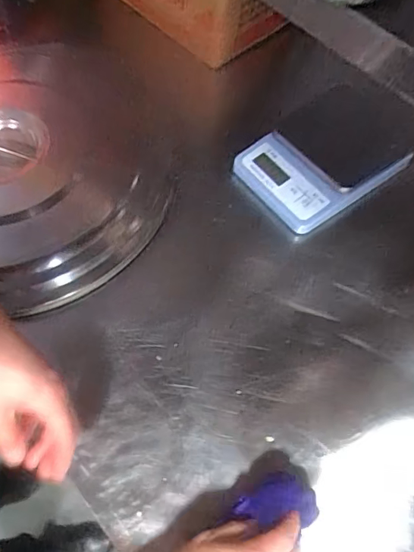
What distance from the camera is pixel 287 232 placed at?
2.309ft

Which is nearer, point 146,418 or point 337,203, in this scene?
point 146,418

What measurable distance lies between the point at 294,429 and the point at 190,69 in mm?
737

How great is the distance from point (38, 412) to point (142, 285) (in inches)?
12.52

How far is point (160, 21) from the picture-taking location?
913mm

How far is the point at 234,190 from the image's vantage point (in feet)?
2.409

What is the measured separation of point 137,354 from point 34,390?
24.1 centimetres

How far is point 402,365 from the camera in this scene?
61.9 centimetres

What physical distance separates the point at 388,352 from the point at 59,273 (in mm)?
446

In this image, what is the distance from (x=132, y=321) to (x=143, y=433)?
5.87 inches

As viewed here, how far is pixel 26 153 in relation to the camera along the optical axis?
2.380 feet

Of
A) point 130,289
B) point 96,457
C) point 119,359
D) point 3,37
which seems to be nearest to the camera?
point 96,457

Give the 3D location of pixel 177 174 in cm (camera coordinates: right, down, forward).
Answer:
(-5.3, -16.1, 78.1)

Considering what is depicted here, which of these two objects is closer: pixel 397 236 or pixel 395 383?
pixel 395 383

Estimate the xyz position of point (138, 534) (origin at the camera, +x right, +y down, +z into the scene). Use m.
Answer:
(-0.078, 0.289, 0.499)

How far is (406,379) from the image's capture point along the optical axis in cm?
60.7

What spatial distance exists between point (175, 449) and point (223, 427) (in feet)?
0.209

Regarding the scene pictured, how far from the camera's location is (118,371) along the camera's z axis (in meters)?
0.585

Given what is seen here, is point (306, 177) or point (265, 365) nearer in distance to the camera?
point (265, 365)

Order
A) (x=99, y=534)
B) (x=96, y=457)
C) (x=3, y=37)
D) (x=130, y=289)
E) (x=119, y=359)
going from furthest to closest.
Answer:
(x=99, y=534), (x=3, y=37), (x=130, y=289), (x=119, y=359), (x=96, y=457)

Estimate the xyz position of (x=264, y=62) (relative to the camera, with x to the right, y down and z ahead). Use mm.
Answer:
(100, -391, 933)

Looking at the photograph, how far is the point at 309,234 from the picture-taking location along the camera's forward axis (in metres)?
0.707

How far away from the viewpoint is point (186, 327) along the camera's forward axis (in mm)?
623
